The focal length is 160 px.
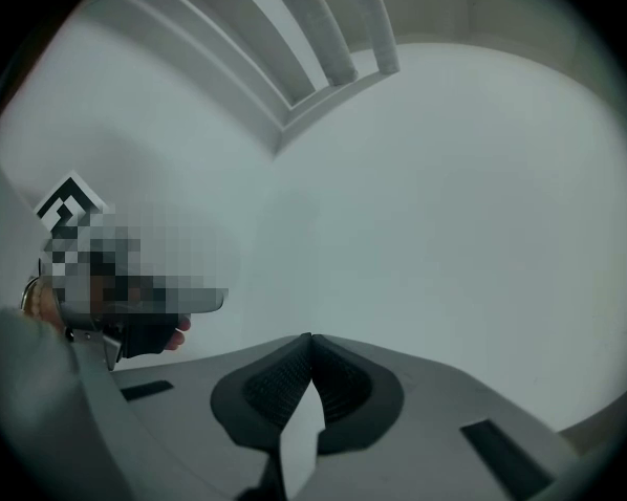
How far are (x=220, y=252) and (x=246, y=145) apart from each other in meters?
0.40

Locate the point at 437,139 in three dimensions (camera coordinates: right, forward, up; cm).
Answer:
(34.8, 32.6, 31.0)

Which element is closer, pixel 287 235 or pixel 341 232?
pixel 341 232

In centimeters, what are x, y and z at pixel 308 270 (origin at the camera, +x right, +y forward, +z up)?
(-1.2, 41.0, -5.4)

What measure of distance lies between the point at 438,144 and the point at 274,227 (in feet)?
1.80

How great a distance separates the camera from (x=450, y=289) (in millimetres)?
259

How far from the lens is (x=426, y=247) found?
0.979 feet

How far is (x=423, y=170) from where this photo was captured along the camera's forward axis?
0.33 metres

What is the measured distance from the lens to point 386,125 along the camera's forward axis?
407mm

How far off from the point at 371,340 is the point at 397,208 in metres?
0.30

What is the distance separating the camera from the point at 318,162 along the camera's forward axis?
486 millimetres

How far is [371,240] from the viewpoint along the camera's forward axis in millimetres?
356

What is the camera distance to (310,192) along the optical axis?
0.47 m

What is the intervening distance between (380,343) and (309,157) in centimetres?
58.4

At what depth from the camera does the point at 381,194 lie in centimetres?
36.9

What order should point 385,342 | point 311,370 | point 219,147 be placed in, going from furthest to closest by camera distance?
point 219,147
point 385,342
point 311,370

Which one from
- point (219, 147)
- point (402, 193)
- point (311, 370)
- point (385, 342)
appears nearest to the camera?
point (311, 370)

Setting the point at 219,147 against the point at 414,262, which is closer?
the point at 414,262

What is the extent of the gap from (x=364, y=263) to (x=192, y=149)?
555 millimetres

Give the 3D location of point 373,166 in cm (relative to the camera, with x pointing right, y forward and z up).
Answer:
(16.7, 39.5, 23.3)

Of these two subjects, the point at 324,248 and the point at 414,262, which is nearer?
the point at 414,262

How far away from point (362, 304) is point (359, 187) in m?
0.30

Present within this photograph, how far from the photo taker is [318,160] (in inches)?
19.22
